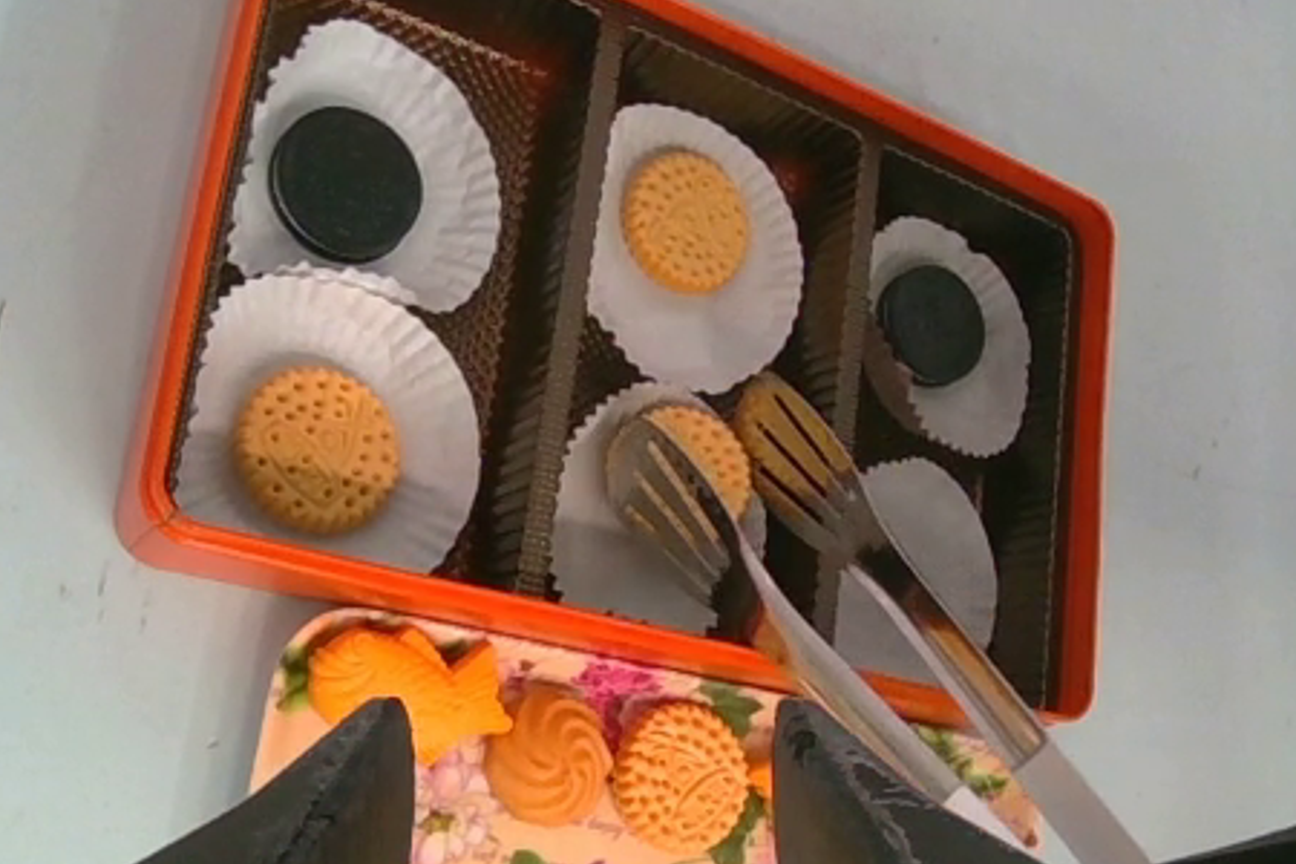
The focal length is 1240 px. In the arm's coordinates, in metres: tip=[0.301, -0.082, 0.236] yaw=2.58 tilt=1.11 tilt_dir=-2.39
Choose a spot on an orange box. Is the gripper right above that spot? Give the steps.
Orange box: pixel (326, 565)
Going straight down, the gripper lands at: (221, 758)
Offset right in the picture: about 0.015 m
Offset up in the picture: about 0.048 m
Picture right, in the arm's axes = (cos(yaw), sin(yaw)) = (cos(2.58), sin(2.58)) = (-0.846, 0.533)
Picture up, in the arm's axes = (-sin(yaw), cos(yaw)) = (-0.533, -0.846)
Move = offset right * picture right + offset up * picture up = 0.015 * (-0.846, 0.533) + 0.048 * (-0.533, -0.846) = (-0.038, -0.033) m
Goal = tip + move = (0.301, -0.082) + (-0.038, -0.033) = (0.263, -0.115) m
Length of the move = sqrt((-0.038)^2 + (-0.033)^2) = 0.050 m
Lined up (within 0.02 m)? 0.050 >= 0.02, so no
